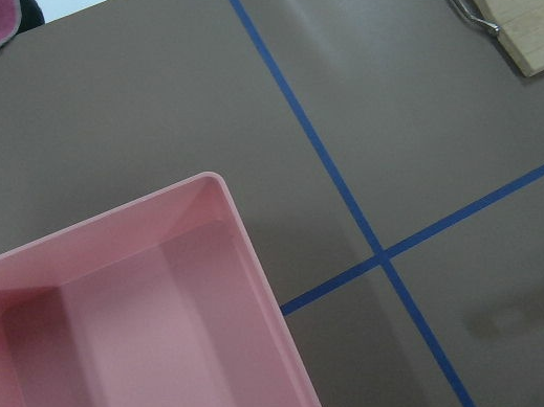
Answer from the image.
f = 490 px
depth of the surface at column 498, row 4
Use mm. It's 545 mm away.
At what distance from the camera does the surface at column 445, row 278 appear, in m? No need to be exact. 0.47 m or so.
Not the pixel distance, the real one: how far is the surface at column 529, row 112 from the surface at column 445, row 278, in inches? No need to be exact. Estimated: 8 in.
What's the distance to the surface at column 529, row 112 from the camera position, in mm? Close to 519 mm.
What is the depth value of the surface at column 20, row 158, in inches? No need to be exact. 20 in, roughly.
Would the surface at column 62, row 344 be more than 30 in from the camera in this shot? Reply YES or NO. NO
